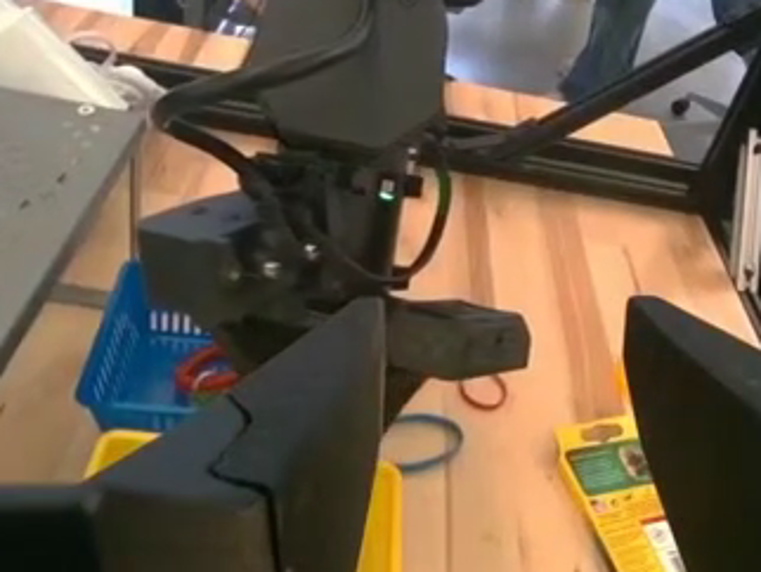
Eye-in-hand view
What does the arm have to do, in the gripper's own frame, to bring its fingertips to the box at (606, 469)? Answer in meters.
Right: 0.093 meters, down: 0.279 meters and forward: 0.305 meters
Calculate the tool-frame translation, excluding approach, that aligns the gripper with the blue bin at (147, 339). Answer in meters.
Left: 0.203 meters and down: 0.201 meters
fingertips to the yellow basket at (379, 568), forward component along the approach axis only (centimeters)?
Roughly 19.2 centimeters
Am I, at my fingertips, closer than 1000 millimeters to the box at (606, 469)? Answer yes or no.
Yes
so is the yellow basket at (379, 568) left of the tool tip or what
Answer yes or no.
Yes
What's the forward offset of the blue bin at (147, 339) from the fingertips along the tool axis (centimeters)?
Roughly 33.5 centimeters
